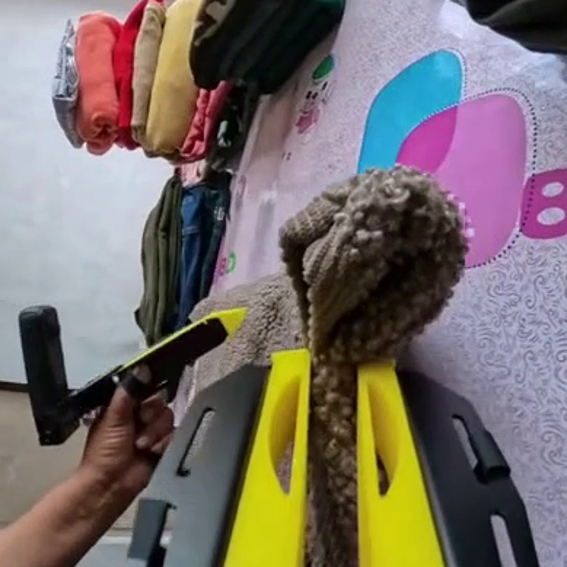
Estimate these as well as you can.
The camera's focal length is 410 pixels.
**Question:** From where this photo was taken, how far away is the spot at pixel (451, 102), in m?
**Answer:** 0.269 metres

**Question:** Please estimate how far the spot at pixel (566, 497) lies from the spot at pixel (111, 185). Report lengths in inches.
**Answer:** 88.0 inches

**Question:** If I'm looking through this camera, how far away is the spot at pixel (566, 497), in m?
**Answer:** 0.134 metres

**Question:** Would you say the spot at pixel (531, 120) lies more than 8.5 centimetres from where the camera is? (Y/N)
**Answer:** Y

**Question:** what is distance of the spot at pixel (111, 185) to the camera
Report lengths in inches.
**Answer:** 80.1 inches

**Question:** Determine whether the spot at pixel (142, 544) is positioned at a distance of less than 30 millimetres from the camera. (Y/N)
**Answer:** N

